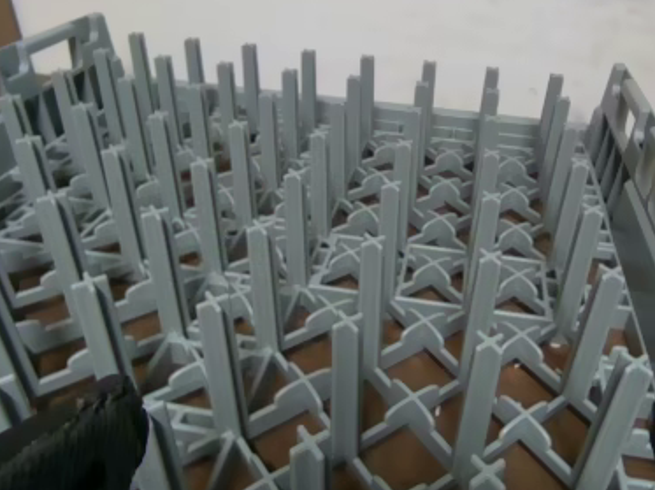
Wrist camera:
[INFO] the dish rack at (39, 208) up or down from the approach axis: down
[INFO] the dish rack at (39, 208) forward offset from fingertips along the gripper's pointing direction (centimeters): 17.9
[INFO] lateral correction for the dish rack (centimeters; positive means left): 17.3
